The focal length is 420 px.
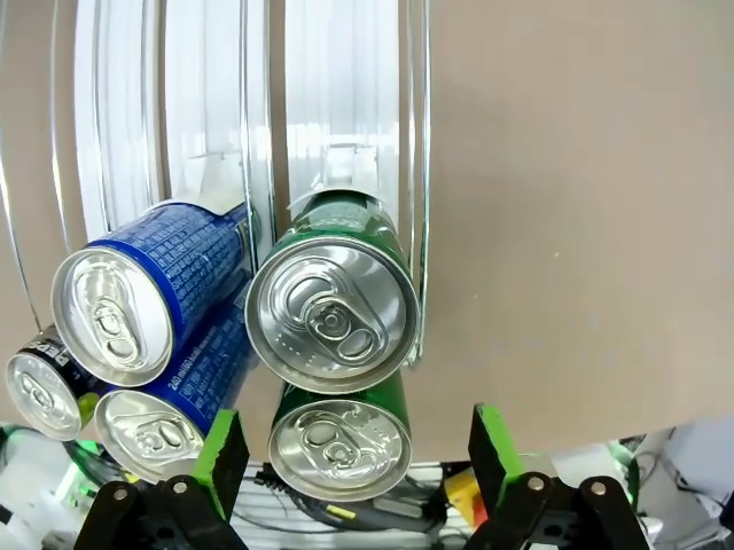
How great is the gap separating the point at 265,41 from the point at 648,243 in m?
0.293

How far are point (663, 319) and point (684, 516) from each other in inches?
104.70

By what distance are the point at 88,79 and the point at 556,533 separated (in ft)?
1.068

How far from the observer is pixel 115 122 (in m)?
0.219

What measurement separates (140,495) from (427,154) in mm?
221

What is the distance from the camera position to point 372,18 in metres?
0.204

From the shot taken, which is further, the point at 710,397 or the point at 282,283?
the point at 710,397

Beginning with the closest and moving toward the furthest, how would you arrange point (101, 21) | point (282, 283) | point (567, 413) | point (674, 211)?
point (282, 283), point (101, 21), point (674, 211), point (567, 413)

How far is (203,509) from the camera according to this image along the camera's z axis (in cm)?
8.3

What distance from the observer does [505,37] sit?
8.34 inches

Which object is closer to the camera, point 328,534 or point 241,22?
point 241,22

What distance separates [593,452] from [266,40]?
1.946 feet

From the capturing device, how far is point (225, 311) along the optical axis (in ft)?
0.646

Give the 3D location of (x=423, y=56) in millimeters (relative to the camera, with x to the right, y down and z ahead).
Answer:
(33, -133, 217)

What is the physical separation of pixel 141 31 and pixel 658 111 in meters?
0.349

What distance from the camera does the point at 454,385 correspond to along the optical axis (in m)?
0.300

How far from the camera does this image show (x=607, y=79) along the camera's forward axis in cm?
22.0

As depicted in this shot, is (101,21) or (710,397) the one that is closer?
(101,21)

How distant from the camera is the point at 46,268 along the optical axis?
0.262 meters

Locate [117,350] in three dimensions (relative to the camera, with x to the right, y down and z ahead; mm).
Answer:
(-86, 22, 125)

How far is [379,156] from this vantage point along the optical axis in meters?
0.233

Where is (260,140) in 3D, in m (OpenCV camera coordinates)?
(-0.062, -0.085, 0.228)

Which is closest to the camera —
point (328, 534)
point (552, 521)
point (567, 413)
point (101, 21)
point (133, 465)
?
point (552, 521)
